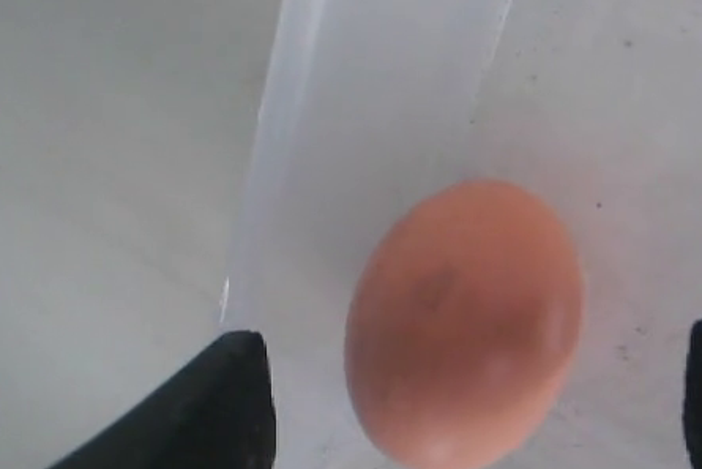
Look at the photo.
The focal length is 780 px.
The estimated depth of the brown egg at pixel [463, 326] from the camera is 130 mm.
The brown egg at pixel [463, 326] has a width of 41 mm.
